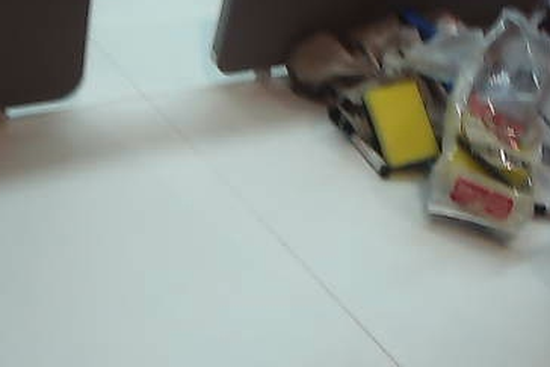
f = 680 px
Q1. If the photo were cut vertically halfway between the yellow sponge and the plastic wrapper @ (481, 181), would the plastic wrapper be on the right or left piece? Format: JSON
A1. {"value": "right"}

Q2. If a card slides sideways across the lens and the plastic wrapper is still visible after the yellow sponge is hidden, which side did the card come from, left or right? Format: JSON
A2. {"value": "left"}

